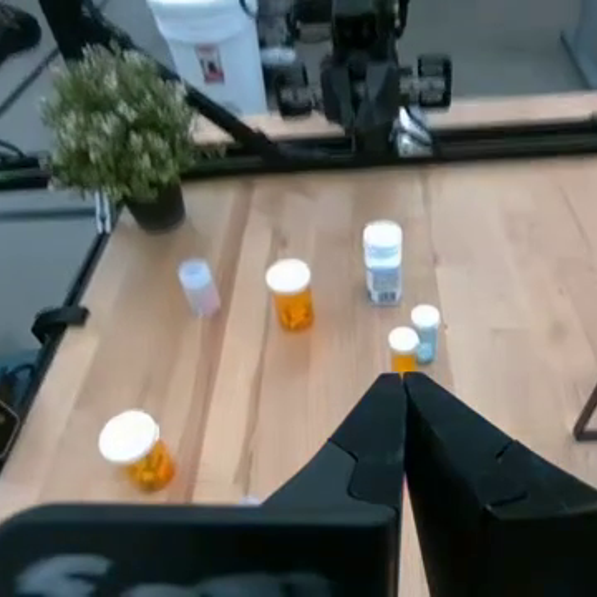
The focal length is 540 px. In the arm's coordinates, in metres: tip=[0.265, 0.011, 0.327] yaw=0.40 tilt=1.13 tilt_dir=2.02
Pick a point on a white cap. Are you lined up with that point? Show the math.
White cap: pixel (130, 436)
Where the gripper would land if it went straight down: below the picture
Gap right in the picture: about -0.209 m
Gap up in the picture: about 0.155 m
Picture right, in the arm's axes = (cos(yaw), sin(yaw)) = (cos(0.40), sin(0.40)) = (0.921, 0.389)
Picture up, in the arm's axes = (-sin(yaw), cos(yaw)) = (-0.389, 0.921)
Move = gap right * picture right + gap up * picture up = -0.209 * (0.921, 0.389) + 0.155 * (-0.389, 0.921) = (-0.253, 0.061) m
Goal = tip + move = (0.265, 0.011) + (-0.253, 0.061) = (0.012, 0.072) m
Length of the move = sqrt((-0.253)^2 + 0.061^2) = 0.260 m
Lined up (within 0.02 m)? 0.260 >= 0.02, so no
